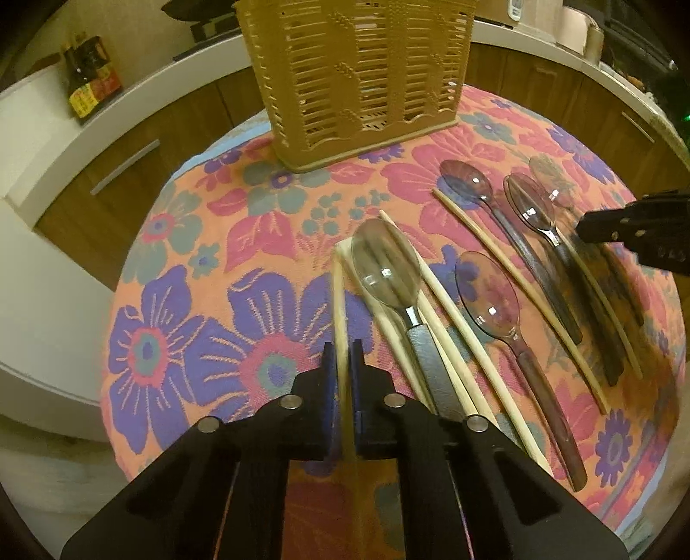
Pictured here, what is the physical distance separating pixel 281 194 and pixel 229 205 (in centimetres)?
4.3

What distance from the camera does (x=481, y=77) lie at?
1.264 feet

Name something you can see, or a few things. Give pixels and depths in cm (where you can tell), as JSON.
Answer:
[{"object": "tan slotted utensil basket", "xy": [358, 77], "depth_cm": 14.1}, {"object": "pale chopstick", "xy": [339, 293], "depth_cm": 14.4}, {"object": "sauce bottle", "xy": [89, 81]}, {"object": "white counter", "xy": [129, 98]}]

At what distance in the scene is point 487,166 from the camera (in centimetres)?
18.7

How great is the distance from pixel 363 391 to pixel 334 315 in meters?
0.058

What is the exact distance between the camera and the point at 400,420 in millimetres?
70

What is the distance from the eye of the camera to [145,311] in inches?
5.85

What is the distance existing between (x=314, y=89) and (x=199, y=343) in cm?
17.7

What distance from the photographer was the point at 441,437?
61mm

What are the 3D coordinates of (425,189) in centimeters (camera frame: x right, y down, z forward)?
(5.8, -6.9, 17.6)

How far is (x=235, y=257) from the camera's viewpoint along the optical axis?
161 mm

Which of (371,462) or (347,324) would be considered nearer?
(371,462)

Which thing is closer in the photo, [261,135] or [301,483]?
[301,483]

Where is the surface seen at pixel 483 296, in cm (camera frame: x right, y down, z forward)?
(7.8, 0.6, 13.6)

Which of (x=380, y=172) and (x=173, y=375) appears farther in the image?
(x=380, y=172)

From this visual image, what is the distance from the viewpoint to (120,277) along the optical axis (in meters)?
0.165

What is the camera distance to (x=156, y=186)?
31.6cm

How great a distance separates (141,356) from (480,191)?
26.9 cm
